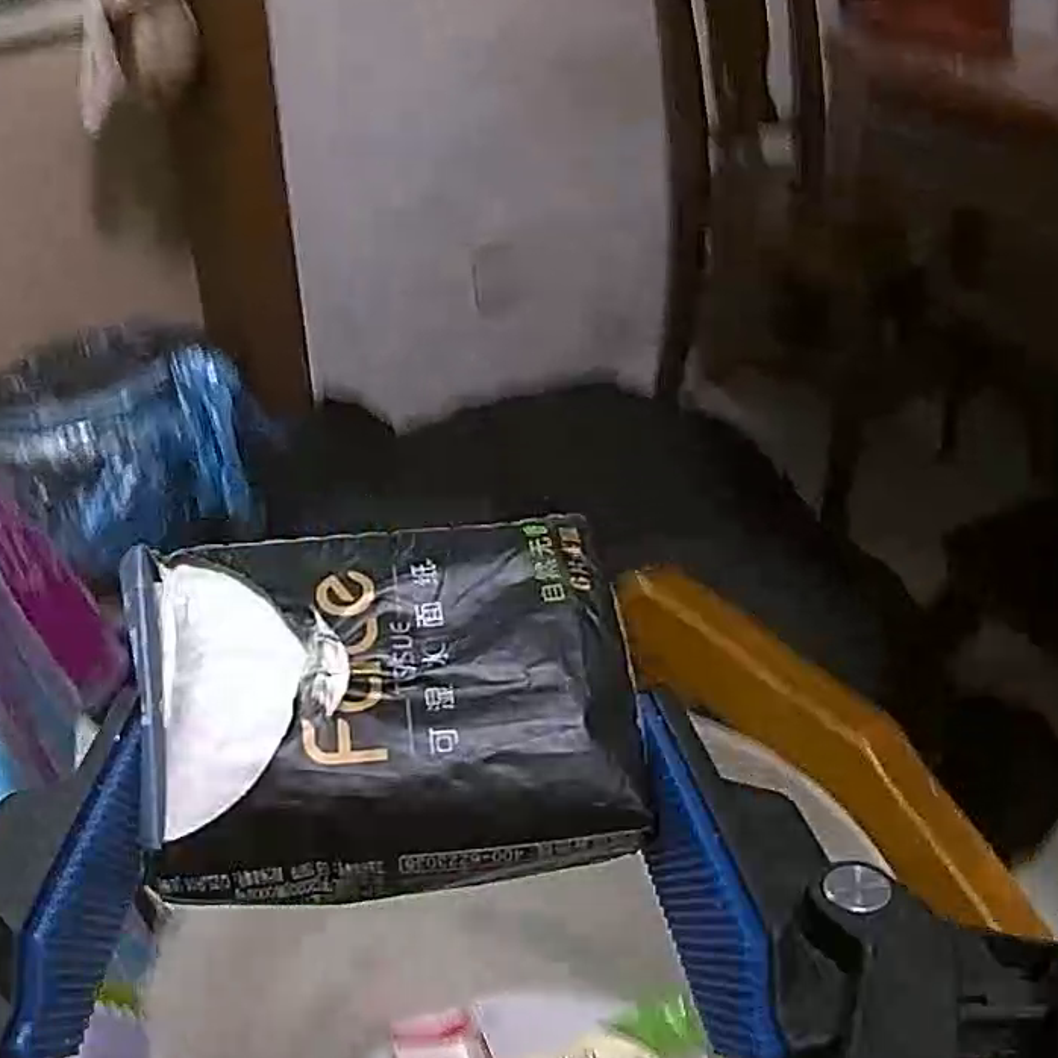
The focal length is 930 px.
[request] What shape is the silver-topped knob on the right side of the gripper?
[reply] It is round, with a flat circular top.
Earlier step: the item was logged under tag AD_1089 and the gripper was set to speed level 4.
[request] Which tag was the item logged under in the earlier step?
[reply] The item was logged under tag AD_1089.
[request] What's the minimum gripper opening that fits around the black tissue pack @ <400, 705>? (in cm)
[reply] Somewhere near 5.9 centimetres.
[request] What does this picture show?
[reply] A gripper with blue ridged fingers is holding a black pack of face tissues in a dim, cluttered room.
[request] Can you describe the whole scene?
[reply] A gripper holds up a dark packet with gold and white printing in an indoor room. Behind it are a dark rounded surface, a pale panel with brown edges and some dark furniture. Blurry blue and purple items are on the left, and a yellow-brown angled piece is on the right.
